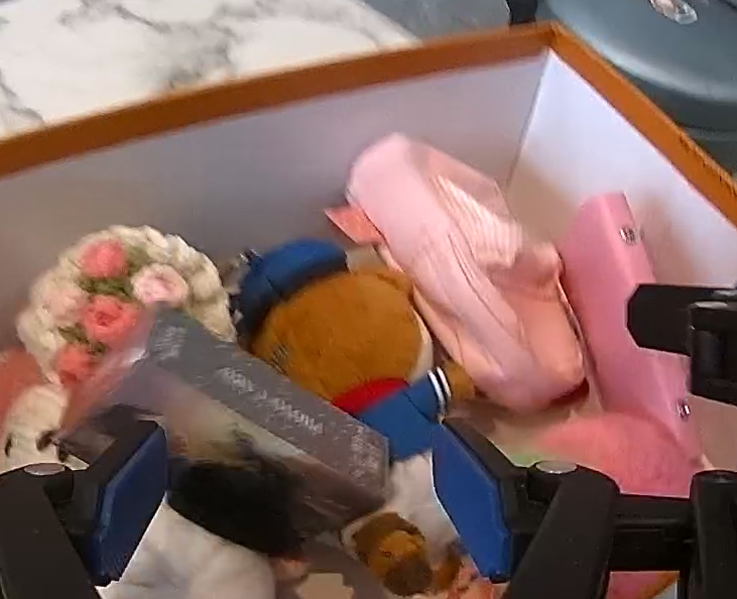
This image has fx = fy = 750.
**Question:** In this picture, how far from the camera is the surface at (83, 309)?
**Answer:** 23.3 centimetres

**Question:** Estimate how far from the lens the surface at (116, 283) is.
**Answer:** 23.7 centimetres

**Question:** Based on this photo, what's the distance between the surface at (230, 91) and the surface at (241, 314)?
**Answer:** 8.4 centimetres

